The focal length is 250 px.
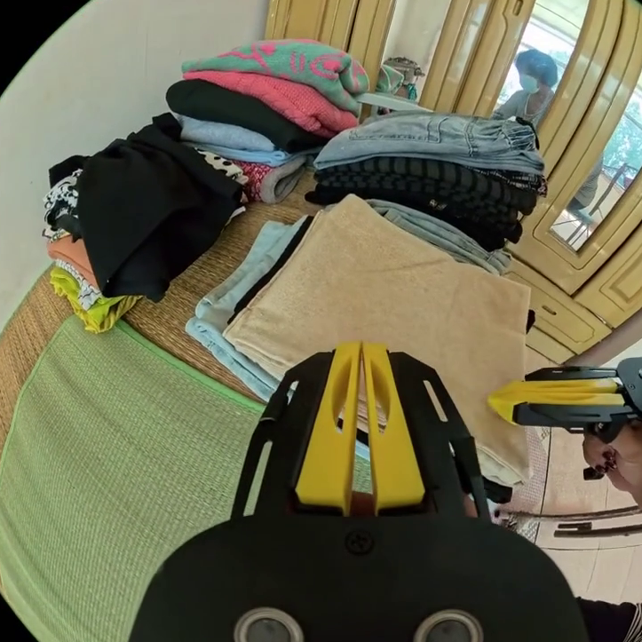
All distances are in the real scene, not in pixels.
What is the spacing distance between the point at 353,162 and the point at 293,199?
27.3cm

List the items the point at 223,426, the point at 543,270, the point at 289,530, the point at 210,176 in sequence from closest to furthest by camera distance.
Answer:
1. the point at 289,530
2. the point at 223,426
3. the point at 210,176
4. the point at 543,270

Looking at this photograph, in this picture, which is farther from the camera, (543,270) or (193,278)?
(543,270)

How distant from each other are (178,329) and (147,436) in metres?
0.22

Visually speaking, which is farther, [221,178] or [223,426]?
[221,178]

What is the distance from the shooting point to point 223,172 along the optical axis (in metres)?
0.56

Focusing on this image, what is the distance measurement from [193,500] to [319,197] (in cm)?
79.6

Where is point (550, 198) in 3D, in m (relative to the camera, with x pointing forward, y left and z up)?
(0.778, -1.040, 0.639)

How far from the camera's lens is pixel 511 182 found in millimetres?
429

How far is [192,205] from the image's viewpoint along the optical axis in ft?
1.42

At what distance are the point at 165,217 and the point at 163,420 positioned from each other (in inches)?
13.50

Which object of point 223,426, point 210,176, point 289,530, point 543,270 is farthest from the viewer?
point 543,270

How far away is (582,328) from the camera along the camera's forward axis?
42.63 inches

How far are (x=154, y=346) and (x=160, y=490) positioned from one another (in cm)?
27.5

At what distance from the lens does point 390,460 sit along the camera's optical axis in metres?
0.06

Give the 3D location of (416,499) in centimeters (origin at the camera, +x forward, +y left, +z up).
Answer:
(5.3, -2.4, -4.8)

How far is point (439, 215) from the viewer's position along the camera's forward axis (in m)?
0.58

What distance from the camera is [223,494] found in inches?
12.19

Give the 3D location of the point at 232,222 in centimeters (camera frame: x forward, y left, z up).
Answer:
(69.5, 26.5, 29.1)

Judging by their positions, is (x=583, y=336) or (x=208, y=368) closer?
(x=208, y=368)

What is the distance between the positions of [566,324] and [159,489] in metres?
2.12

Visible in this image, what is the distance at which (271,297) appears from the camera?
34.5cm

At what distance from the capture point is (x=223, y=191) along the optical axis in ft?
1.65
